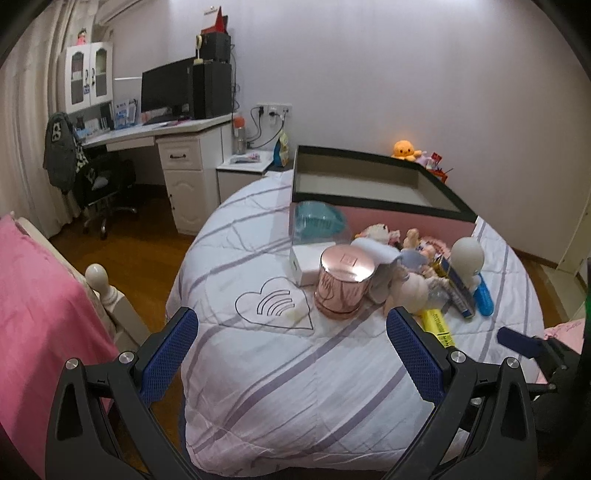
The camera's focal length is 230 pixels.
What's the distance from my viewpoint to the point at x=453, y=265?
roughly 20.3 centimeters
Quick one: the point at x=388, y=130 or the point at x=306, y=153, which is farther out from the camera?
the point at x=388, y=130
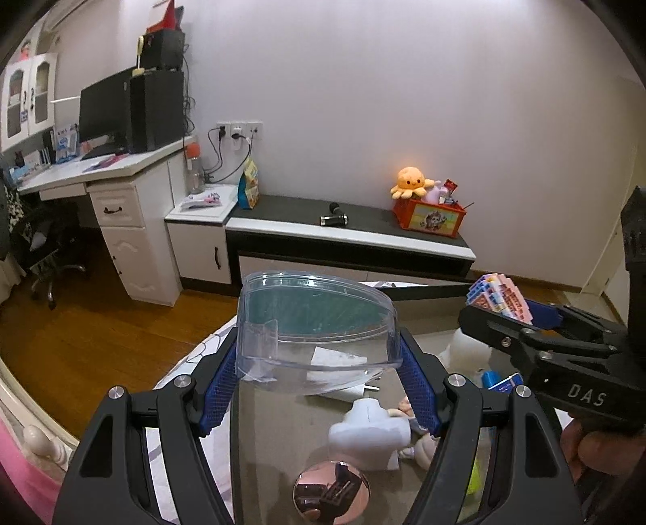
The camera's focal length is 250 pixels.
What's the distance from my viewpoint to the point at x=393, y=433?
roughly 12.8 centimeters
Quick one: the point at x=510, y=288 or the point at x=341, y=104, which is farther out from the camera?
the point at x=341, y=104
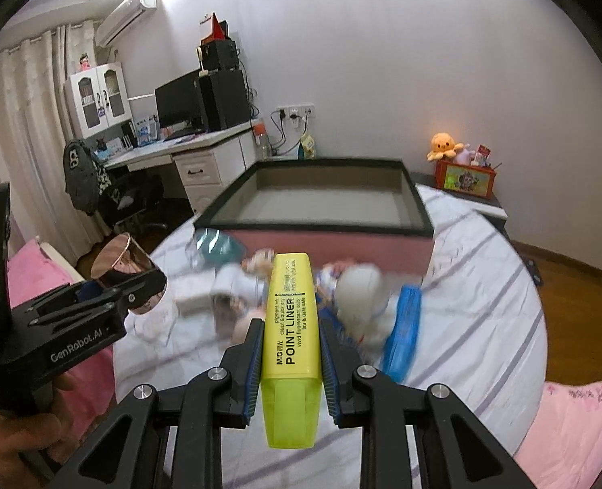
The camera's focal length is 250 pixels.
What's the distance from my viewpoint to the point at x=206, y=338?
roughly 21.3 centimeters
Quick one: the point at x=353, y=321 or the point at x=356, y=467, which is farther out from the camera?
the point at x=353, y=321
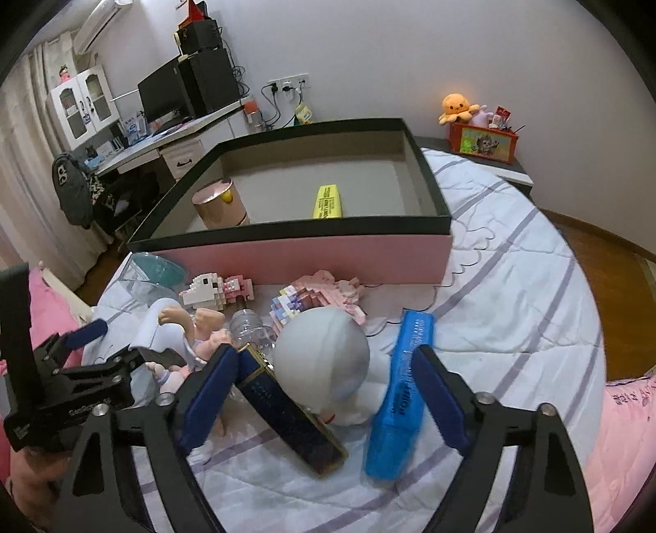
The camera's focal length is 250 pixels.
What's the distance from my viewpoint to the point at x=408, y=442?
roughly 10.4 centimeters
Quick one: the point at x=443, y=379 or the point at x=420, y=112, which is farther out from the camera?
the point at x=420, y=112
